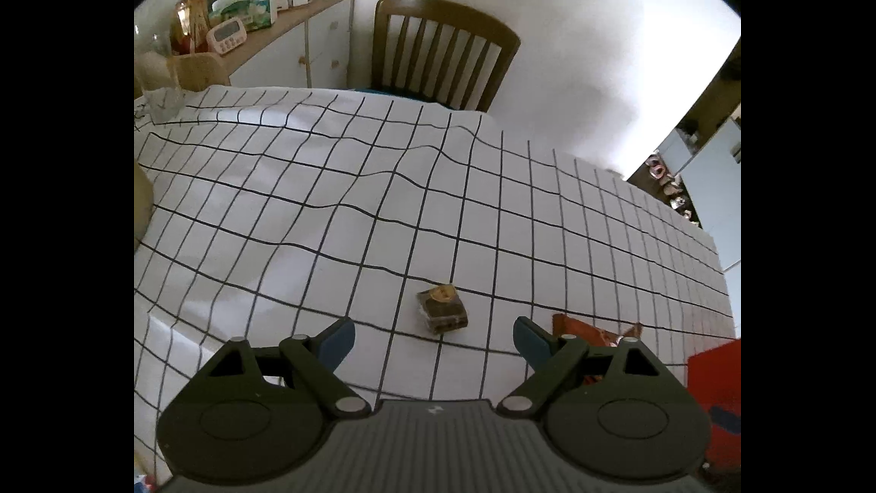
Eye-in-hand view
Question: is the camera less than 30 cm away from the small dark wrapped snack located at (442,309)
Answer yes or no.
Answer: yes

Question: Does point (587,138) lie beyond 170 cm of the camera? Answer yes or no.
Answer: no

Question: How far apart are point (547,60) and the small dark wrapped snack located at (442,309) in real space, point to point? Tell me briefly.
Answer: 93.2 cm

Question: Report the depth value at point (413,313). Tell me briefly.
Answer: Close to 21.9 cm.

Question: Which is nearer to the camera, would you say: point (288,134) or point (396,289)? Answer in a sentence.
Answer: It's point (396,289).

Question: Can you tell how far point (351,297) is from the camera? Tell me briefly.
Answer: Roughly 21.3 cm from the viewpoint.

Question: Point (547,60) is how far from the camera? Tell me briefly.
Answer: 72.5 cm, roughly.

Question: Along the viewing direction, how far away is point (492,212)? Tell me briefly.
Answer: About 28.1 cm from the camera.

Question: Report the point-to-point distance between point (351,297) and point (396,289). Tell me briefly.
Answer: ~3.6 cm

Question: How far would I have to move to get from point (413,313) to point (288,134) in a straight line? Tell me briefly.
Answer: Roughly 23.9 cm in a straight line.

